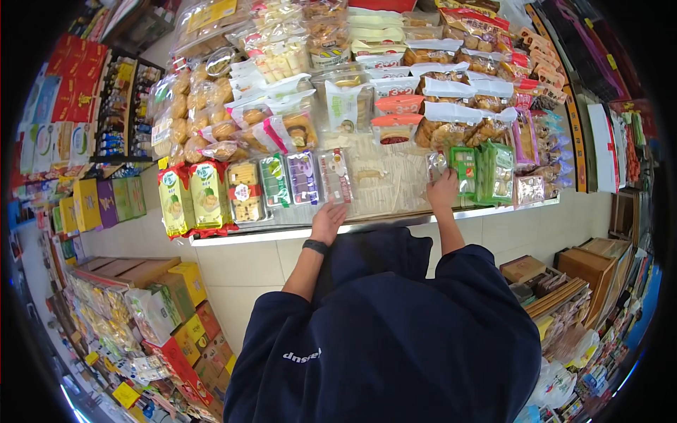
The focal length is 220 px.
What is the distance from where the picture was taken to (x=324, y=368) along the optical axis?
0.215 m

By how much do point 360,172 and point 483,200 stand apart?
41.8cm

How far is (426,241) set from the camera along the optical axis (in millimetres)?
585

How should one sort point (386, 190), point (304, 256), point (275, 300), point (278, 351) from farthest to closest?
point (386, 190) > point (304, 256) > point (275, 300) > point (278, 351)

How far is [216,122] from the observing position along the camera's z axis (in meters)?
0.533

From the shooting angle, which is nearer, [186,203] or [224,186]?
[186,203]

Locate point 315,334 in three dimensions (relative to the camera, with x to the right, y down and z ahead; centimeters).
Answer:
(-3.0, 17.2, 28.0)

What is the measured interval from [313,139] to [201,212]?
16.76 inches

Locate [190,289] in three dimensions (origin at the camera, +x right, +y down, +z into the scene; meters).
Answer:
(-1.213, 0.610, 1.432)

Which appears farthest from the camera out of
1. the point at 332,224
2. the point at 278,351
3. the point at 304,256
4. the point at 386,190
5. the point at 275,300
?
the point at 386,190

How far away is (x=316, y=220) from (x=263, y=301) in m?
0.250

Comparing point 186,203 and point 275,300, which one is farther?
point 186,203

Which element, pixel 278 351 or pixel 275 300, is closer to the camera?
pixel 278 351

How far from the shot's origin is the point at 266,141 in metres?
0.589

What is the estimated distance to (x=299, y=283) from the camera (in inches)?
18.17

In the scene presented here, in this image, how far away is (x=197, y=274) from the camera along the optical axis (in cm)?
157.9

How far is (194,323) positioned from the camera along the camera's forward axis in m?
1.365

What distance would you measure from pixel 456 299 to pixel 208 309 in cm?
209.0

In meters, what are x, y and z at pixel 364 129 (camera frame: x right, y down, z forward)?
(0.090, -0.274, 0.635)

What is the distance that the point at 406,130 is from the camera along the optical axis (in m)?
0.579

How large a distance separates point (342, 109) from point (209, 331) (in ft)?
6.564

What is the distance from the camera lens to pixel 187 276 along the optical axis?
1434 mm

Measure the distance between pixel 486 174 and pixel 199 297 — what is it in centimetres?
210.4
